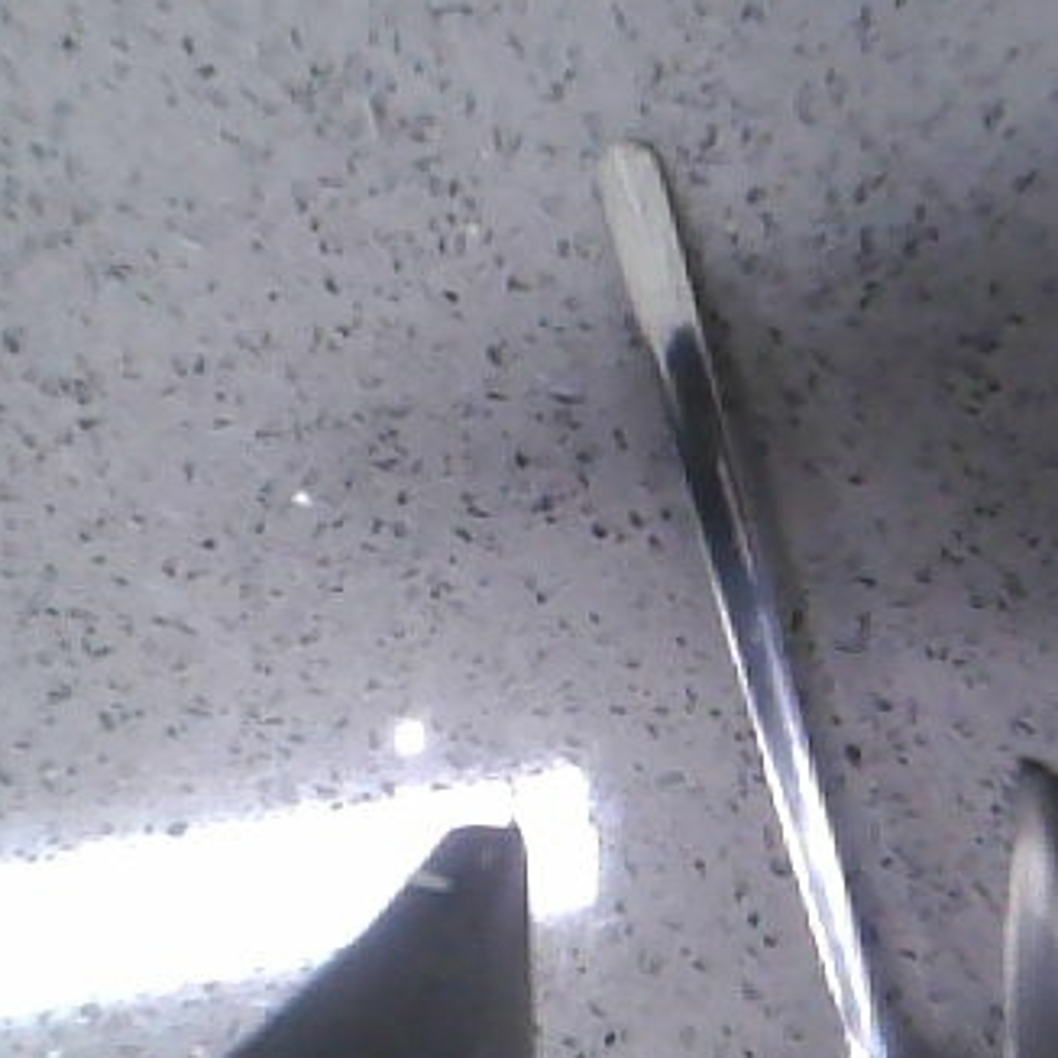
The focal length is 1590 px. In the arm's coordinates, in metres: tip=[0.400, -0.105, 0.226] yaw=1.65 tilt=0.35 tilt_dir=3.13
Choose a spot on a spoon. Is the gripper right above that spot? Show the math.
Spoon: pixel (771, 697)
Spot straight below the gripper: (755, 711)
Offset right in the picture ~ 0.002 m
Offset up in the picture ~ 0.003 m
Picture right, in the arm's axes = (cos(yaw), sin(yaw)) = (cos(1.65), sin(1.65)) = (-0.079, 0.997)
Picture up, in the arm's axes = (-sin(yaw), cos(yaw)) = (-0.997, -0.079)
Move = offset right * picture right + offset up * picture up = 0.002 * (-0.079, 0.997) + 0.003 * (-0.997, -0.079) = (-0.003, 0.002) m
Goal = tip + move = (0.400, -0.105) + (-0.003, 0.002) = (0.397, -0.103) m
Length of the move = sqrt((-0.003)**2 + 0.002**2) = 0.004 m
Lined up (within 0.02 m)? 0.004 < 0.02, so yes
